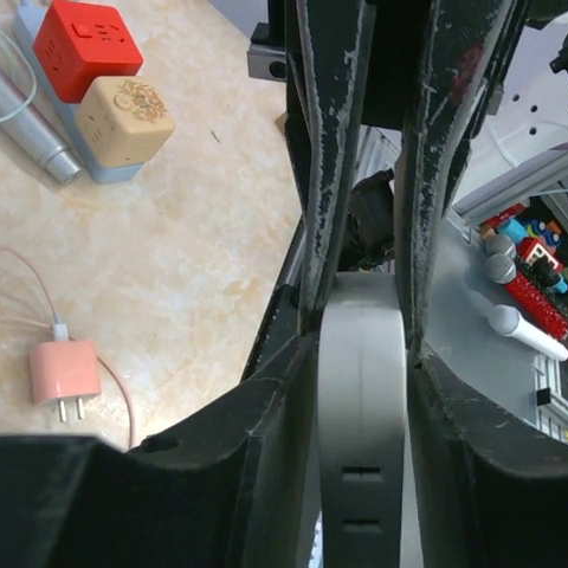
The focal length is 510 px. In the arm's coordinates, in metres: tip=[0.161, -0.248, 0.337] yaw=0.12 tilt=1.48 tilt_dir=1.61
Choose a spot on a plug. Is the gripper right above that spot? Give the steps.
Plug: pixel (64, 360)
Where the gripper would land: (63, 504)
Error right in the image ≈ -0.032 m
Error up in the image ≈ 0.092 m
Image right, in the arm's axes = (cos(yaw), sin(yaw)) = (cos(0.12), sin(0.12)) = (0.993, 0.120)
Image up, in the arm's axes = (-sin(yaw), cos(yaw)) = (-0.120, 0.993)
Move = error right × image right + error up × image up = -0.032 × (0.993, 0.120) + 0.092 × (-0.120, 0.993) = (-0.043, 0.088) m
Goal = tip + move = (0.161, -0.248) + (-0.043, 0.088) = (0.118, -0.160) m
Length of the move = √((-0.043)² + 0.088²) = 0.098 m
Lined up (within 0.02 m)? 0.098 ≥ 0.02, so no
